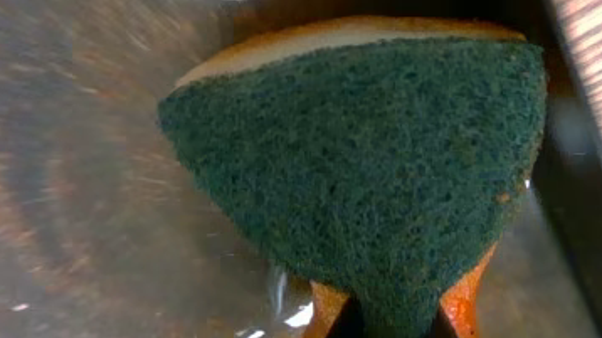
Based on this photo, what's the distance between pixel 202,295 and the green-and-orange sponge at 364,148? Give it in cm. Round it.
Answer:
8cm
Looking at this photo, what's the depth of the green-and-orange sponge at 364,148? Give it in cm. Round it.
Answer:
8cm
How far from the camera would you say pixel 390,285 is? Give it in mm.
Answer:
79mm
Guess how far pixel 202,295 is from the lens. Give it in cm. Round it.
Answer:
14cm
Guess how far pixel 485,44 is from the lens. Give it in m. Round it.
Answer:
0.07m
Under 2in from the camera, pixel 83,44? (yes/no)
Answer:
no
